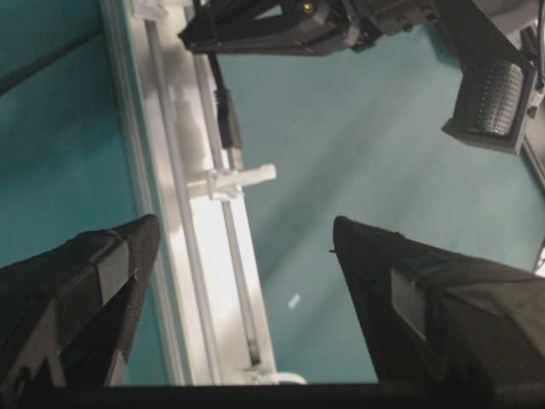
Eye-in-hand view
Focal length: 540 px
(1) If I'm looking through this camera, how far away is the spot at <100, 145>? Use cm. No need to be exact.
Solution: Somewhere near 31 cm.
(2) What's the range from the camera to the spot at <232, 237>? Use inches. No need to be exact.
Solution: Approximately 13 in.
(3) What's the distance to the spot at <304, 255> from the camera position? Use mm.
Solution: 403 mm from the camera.
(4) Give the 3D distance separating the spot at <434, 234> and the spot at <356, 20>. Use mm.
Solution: Roughly 296 mm.
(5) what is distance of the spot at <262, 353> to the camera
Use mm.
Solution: It's roughly 328 mm from the lens.
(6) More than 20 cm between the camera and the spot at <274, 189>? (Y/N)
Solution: Y
